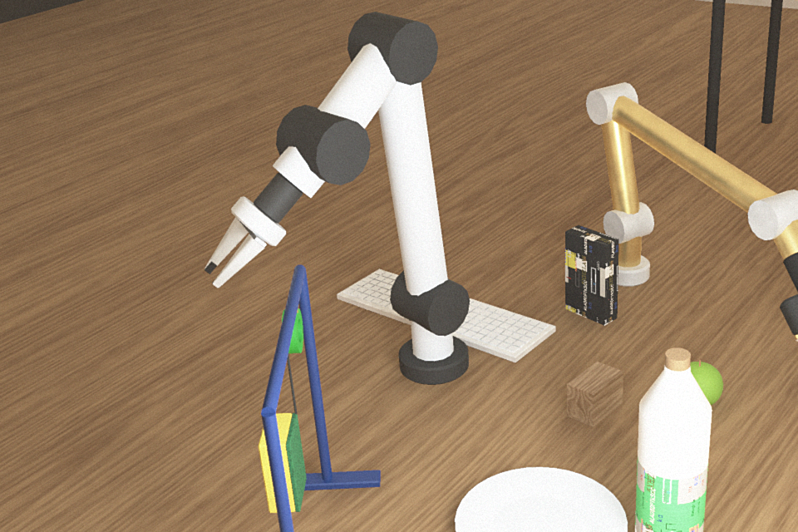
[request] Estimate the distance that separates the spot at (775, 0) and the block seen at (594, 393). Report lengths in feet.
[reply] ~4.9 feet
[request] Depth of the box seen at (591, 274) from the viewer (feet)?
[reply] ~6.4 feet
[request] Tell which is farther away: the block seen at (594, 393) or the spot at (170, 235).
[reply] the spot at (170, 235)
[request] the camera and the bottle seen at (672, 450) more than 6 feet apart? Write 1 for yes and 0 for no.
[reply] 0
[request] Which is nearest the camera out of the spot at (608, 191) and the spot at (714, 519)?
[reply] the spot at (714, 519)
[request] Tell me which of the spot at (468, 501) and the spot at (765, 172) is more distant from the lens.
[reply] the spot at (765, 172)
[request] I'd like to know the distance between the spot at (468, 501) and the bottle seen at (672, 450). Report lengths in feet.
[reply] ~1.1 feet
[request] How far is the spot at (775, 0) from me, looking through this camera (feet)?
[reply] ~8.8 feet
